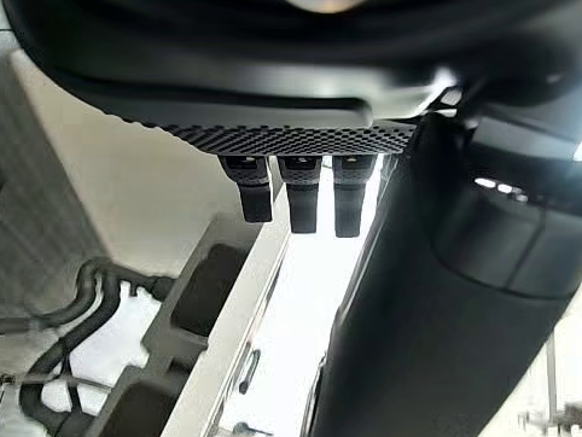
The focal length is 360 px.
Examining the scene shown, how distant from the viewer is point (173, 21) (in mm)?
56

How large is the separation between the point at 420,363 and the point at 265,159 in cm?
9.8

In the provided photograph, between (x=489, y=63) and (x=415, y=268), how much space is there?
0.033m

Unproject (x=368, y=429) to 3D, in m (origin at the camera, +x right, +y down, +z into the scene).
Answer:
(0.016, 0.044, 0.076)

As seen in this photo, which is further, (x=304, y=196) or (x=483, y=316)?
(x=304, y=196)

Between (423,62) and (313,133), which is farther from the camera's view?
(313,133)

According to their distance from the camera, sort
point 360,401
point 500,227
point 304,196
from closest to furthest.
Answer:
point 500,227
point 360,401
point 304,196

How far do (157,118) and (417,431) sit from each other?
8.0cm

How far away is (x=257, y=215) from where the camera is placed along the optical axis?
189 mm

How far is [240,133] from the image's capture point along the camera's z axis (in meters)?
0.085

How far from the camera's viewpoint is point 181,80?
62mm

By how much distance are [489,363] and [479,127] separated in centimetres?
4.1

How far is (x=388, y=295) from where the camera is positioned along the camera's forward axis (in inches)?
2.57

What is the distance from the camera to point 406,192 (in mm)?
61

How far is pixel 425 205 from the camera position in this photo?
0.058m

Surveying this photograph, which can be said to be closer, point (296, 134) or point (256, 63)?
point (256, 63)

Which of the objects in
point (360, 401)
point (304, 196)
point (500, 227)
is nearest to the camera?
point (500, 227)

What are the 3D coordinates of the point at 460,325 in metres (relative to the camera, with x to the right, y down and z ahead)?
(0.029, 0.018, 0.060)

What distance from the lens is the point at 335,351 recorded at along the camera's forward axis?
3.14 inches

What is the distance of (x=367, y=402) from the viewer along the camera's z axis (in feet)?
0.242

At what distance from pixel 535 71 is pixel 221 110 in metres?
0.050

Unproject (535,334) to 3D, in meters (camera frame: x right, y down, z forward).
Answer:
(0.040, 0.019, 0.056)

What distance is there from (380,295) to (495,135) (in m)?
0.033
